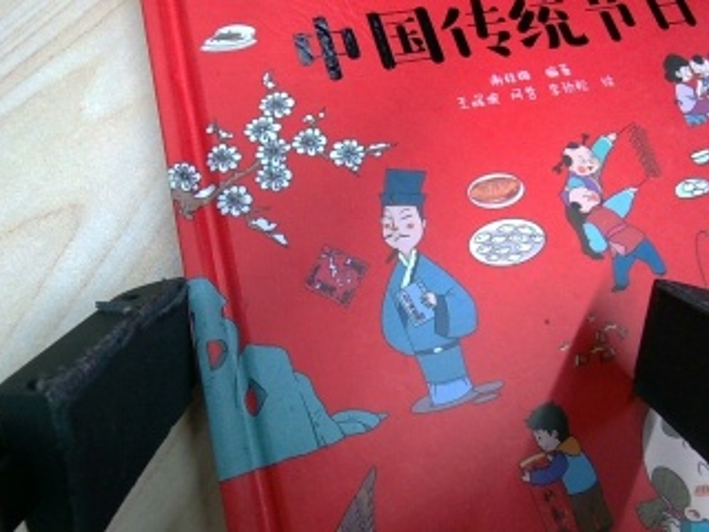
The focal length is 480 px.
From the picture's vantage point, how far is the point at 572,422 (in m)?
0.084

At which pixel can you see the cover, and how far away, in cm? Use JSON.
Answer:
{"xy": [477, 222], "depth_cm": 9.5}

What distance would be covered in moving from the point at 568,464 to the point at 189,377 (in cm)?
6.7

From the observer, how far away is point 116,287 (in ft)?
0.340

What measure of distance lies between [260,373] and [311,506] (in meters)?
0.023

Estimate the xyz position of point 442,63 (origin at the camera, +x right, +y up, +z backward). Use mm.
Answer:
(19, 45, -106)

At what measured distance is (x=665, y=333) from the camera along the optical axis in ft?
0.251

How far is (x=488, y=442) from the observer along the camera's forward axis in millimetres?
82

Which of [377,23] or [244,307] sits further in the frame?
[377,23]

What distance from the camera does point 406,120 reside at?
101mm

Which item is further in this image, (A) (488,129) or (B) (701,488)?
(A) (488,129)

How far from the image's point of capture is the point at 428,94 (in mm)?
103

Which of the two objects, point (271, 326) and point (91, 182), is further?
point (91, 182)

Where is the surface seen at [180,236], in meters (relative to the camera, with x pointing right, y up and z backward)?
(-0.033, 0.006, -0.091)

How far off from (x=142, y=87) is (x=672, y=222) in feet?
0.410

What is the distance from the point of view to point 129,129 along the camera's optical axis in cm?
11.5

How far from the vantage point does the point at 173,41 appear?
0.346 feet
